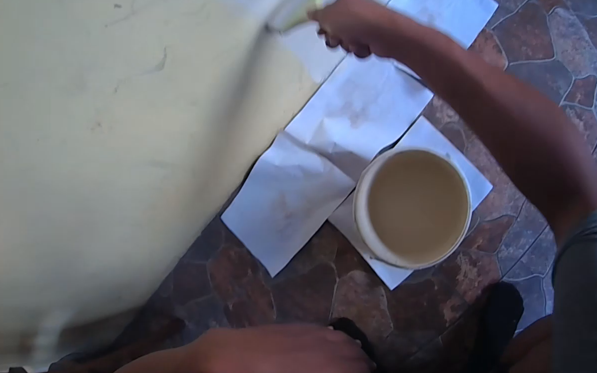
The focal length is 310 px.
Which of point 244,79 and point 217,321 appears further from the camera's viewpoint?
point 217,321

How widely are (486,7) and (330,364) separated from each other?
2.443 feet

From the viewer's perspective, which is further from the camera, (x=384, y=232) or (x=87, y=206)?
(x=384, y=232)

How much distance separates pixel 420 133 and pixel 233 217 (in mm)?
487

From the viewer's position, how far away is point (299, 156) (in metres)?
0.672

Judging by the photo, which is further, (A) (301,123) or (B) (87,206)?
(A) (301,123)

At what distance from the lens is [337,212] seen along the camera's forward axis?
66.1 cm

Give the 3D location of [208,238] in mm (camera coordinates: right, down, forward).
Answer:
(-246, 146, 816)

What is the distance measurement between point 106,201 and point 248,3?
41.0cm

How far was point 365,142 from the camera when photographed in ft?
2.037

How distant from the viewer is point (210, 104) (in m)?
0.475

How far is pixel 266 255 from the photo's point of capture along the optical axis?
72.1 cm

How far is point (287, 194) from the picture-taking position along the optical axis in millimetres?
697

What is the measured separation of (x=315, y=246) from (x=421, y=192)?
26.3cm

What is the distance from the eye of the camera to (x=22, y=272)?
1.359 ft

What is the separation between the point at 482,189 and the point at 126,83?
2.104 feet

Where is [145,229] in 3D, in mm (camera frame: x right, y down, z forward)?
(-342, 102, 627)

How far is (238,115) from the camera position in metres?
0.544

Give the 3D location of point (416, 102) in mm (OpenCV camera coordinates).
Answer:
(253, -173, 600)

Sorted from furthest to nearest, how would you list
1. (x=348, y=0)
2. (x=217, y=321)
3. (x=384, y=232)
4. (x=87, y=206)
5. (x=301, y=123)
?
1. (x=217, y=321)
2. (x=301, y=123)
3. (x=384, y=232)
4. (x=87, y=206)
5. (x=348, y=0)

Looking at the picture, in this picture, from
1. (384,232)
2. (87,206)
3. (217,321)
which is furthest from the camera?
(217,321)

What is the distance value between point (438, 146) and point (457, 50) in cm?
37.0

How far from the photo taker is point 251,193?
73.6 centimetres
